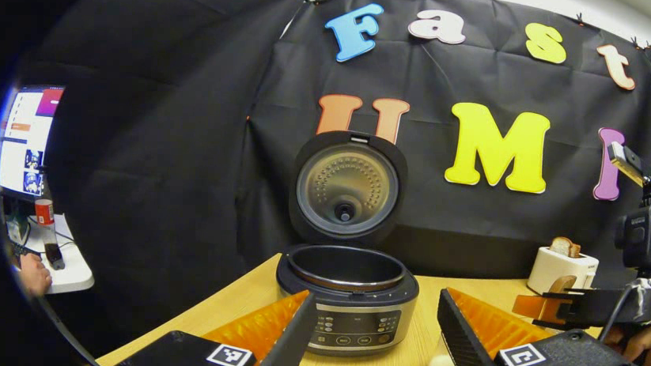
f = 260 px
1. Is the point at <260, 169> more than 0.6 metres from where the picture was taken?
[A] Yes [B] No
A
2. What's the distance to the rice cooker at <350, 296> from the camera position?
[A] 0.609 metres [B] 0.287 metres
B
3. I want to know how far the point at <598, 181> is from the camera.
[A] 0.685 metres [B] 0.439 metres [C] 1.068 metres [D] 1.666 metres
B
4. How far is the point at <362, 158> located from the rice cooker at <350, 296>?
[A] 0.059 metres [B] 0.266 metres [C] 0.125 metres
B
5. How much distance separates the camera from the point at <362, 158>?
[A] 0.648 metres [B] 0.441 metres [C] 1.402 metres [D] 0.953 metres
B
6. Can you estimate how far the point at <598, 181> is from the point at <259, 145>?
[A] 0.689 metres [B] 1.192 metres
B
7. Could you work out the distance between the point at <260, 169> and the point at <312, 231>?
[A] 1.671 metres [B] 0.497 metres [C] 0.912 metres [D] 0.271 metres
B
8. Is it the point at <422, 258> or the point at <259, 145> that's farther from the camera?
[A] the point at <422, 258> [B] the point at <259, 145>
B
